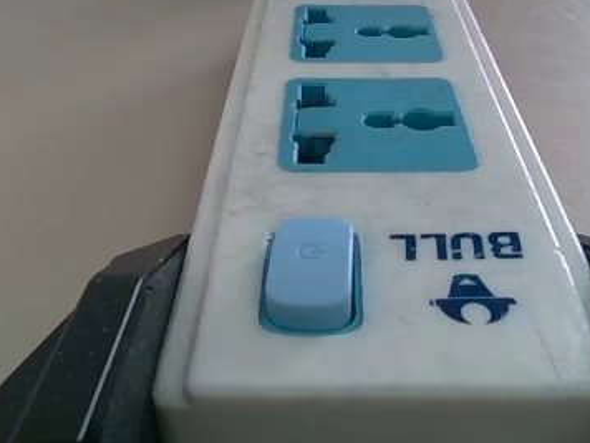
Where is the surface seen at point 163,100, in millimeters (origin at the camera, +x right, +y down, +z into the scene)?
(-38, -35, 192)

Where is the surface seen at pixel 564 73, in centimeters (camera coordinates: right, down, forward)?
(8.8, -4.8, 20.8)

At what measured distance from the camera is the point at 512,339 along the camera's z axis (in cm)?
7.5

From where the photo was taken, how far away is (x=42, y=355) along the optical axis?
0.07m

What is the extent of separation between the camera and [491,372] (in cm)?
7.1

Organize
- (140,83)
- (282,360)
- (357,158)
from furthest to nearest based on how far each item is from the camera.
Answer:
1. (140,83)
2. (357,158)
3. (282,360)

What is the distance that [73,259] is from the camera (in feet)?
0.44

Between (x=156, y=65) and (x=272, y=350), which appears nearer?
(x=272, y=350)

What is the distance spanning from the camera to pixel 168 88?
7.78 inches

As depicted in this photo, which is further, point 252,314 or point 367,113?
point 367,113

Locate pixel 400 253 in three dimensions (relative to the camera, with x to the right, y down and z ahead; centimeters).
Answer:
(1.4, 0.4, 8.6)

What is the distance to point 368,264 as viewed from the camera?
8.5 cm

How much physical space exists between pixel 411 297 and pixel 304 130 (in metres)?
0.04

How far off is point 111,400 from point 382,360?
0.03 m

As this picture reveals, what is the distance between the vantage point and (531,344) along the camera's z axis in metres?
0.07

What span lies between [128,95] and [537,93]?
124 millimetres

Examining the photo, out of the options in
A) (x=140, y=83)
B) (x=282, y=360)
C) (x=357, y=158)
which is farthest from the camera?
(x=140, y=83)

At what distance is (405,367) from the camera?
0.07m

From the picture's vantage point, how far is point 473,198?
95 millimetres

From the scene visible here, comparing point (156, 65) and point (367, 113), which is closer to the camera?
point (367, 113)

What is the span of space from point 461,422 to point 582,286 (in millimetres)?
24
